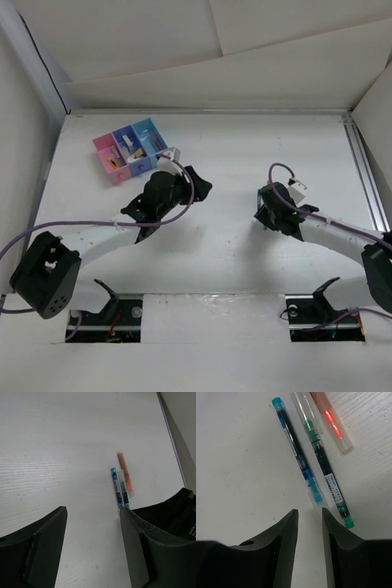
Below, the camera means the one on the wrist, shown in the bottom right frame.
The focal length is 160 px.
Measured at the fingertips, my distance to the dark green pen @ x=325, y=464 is two inches.
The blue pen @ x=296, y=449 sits six inches from the camera.
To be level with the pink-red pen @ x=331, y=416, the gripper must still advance two inches.
